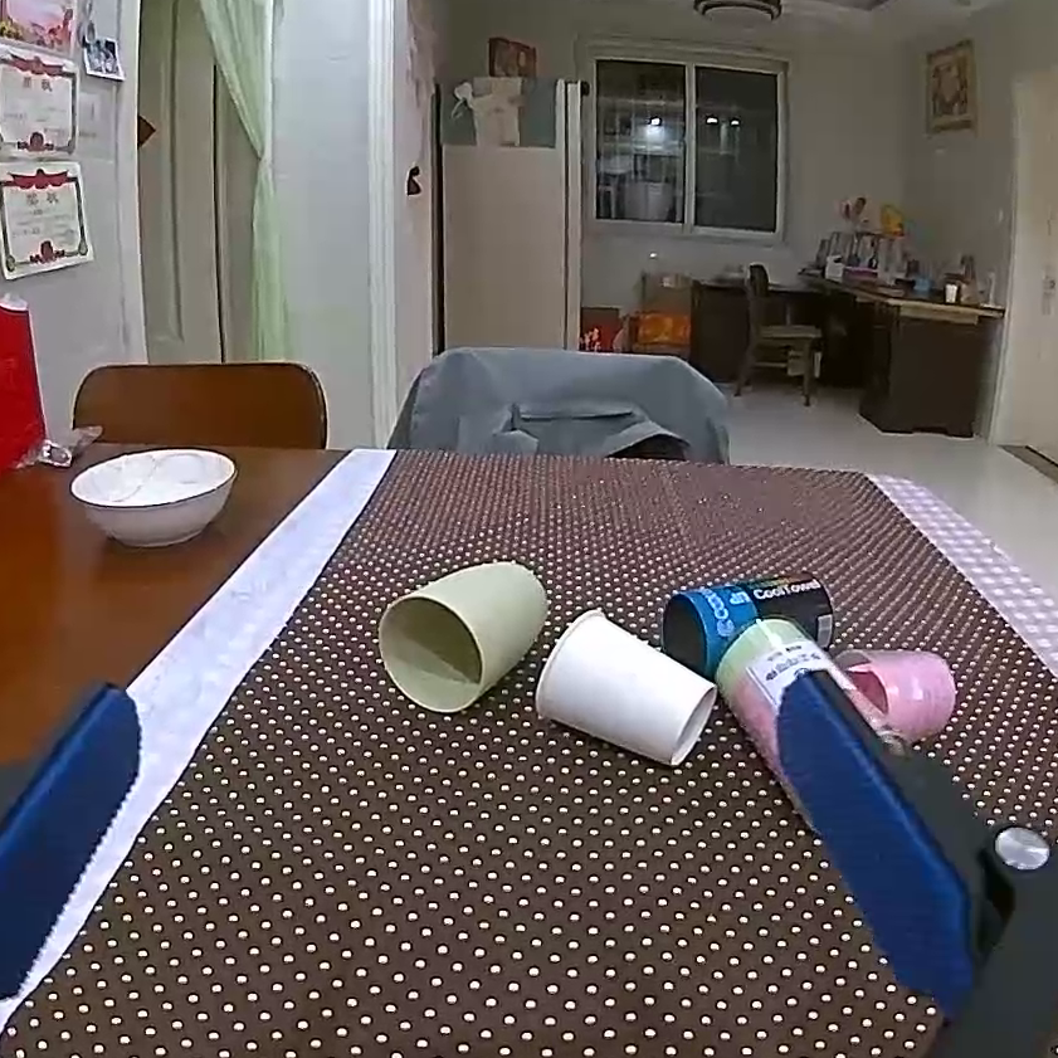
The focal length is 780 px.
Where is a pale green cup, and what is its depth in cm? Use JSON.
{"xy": [473, 624], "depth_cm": 45.0}
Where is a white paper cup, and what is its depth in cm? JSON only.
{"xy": [606, 681], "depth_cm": 41.5}
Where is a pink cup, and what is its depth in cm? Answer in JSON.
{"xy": [913, 692], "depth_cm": 38.1}
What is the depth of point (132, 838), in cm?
34.7
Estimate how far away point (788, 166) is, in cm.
464.9
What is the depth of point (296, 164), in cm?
240.0
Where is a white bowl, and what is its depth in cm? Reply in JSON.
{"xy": [145, 516], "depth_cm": 67.4}
